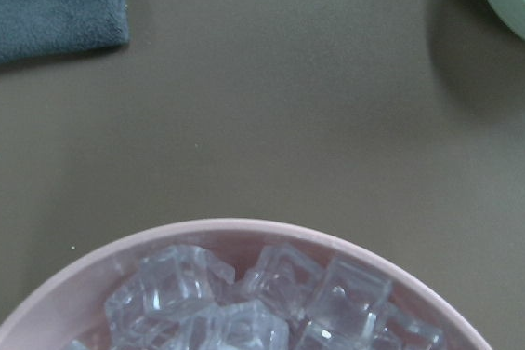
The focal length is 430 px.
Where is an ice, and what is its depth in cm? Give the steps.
Location: (349, 298)
Endpoints: (320, 286), (376, 315)
Span in pixels = √((376 - 320)² + (315 - 286)²) = 63 px
Actual span ≈ 2.3 cm
Depth = focal length × actual span / span in pixels = 430 × 2.3 / 63 = 15.7 cm
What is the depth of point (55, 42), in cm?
23.6
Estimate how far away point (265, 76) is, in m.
0.23
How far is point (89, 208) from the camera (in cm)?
24.4
